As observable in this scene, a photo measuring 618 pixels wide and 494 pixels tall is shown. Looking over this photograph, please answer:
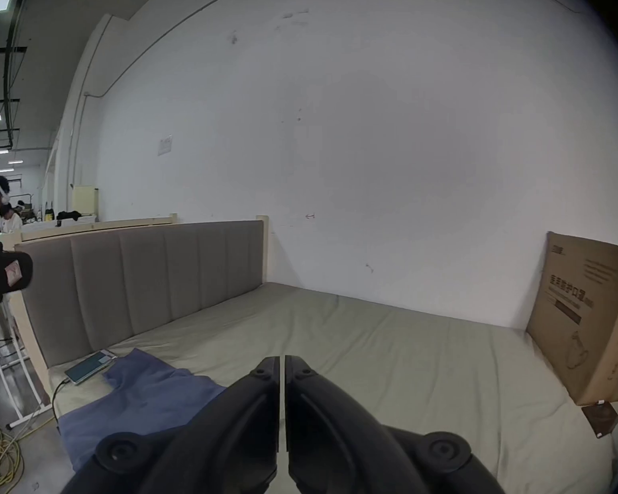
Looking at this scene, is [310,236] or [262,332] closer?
[262,332]

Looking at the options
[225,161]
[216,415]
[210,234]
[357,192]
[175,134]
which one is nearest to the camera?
[216,415]

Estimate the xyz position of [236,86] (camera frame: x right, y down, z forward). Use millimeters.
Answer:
(-458, -1128, 1267)

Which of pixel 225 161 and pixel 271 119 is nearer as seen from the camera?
pixel 271 119

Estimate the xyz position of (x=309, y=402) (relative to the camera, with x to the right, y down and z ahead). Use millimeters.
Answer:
(1, 55, 68)

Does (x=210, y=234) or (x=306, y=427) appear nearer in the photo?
(x=306, y=427)

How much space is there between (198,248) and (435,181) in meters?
1.071

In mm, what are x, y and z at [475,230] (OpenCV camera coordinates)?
(778, -91, 877)

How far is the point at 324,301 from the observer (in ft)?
3.445

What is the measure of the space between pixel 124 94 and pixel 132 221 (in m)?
2.603

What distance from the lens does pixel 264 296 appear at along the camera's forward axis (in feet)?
3.483

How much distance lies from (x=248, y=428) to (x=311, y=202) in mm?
1161

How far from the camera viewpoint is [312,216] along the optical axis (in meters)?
1.188

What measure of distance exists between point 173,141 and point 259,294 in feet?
4.998

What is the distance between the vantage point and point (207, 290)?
0.874 meters

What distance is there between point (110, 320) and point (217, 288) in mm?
495

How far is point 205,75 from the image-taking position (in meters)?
1.363

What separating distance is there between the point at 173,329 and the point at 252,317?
0.306 m

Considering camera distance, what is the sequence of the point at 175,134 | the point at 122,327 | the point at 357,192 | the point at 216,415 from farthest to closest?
the point at 175,134 > the point at 357,192 > the point at 122,327 > the point at 216,415

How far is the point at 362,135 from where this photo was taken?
1.031 meters

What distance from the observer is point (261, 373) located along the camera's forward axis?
8.5 cm

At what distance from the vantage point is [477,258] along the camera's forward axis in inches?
34.84

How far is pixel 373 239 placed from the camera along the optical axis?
1079mm
